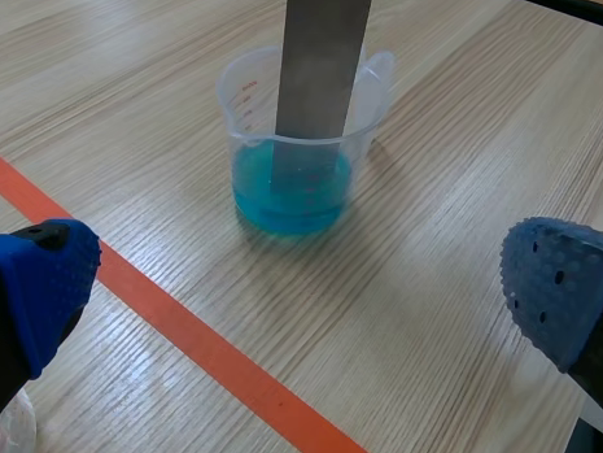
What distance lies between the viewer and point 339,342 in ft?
0.898

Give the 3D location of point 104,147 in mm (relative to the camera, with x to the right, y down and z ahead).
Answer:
(-142, -57, 355)

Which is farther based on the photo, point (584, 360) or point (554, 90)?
point (554, 90)

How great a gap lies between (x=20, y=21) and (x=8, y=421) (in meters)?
0.396

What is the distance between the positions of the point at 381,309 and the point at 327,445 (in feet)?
0.273

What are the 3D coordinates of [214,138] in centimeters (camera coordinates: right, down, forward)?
(-6.5, -6.5, 37.3)

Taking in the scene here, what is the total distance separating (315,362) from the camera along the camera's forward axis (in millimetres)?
265

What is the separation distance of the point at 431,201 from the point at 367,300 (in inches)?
3.79

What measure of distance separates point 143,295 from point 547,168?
0.301 meters

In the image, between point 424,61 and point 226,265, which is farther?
point 424,61

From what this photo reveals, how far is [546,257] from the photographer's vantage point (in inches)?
4.14

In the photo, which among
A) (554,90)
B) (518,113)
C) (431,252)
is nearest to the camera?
(431,252)

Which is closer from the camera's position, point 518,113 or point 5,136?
point 5,136

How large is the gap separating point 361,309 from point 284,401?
69mm

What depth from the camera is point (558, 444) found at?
251 mm

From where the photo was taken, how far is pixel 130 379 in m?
0.247

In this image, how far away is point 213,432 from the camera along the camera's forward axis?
0.235 meters

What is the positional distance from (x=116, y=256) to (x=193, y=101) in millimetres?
160

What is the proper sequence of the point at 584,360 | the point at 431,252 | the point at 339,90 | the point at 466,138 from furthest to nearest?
the point at 466,138 > the point at 431,252 > the point at 339,90 > the point at 584,360

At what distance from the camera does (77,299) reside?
0.330ft

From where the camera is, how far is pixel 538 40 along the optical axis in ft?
1.699

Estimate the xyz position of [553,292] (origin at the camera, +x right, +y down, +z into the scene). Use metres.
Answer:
(0.049, 0.013, 0.104)

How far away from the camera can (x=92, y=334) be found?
0.260 m
